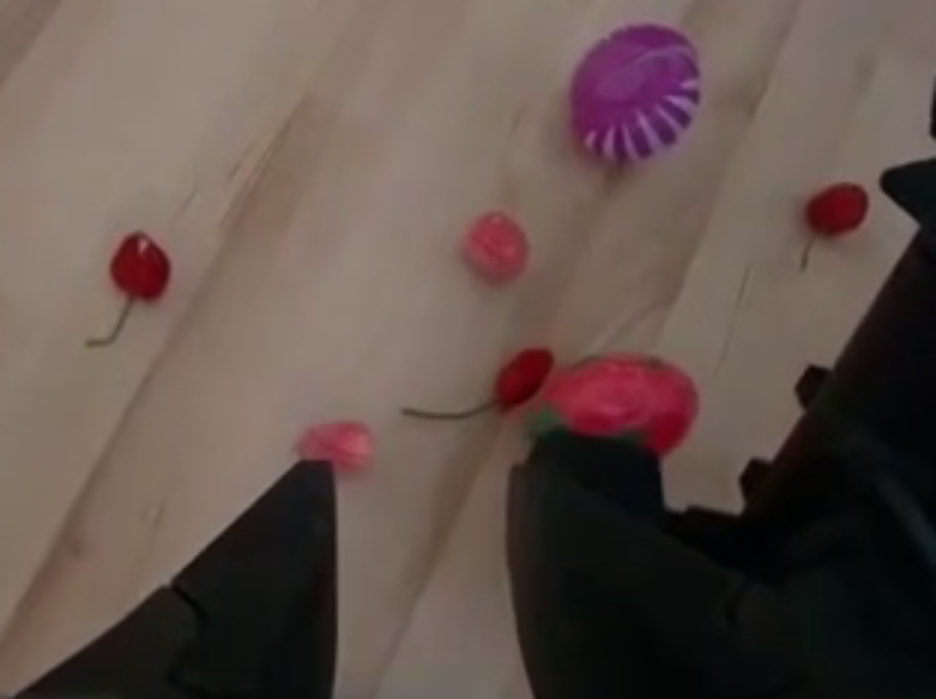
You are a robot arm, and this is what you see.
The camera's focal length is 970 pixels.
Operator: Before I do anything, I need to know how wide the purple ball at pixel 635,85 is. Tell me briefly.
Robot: Close to 0.051 m.
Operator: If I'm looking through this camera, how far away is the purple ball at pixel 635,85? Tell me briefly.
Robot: I'd say 0.398 m.
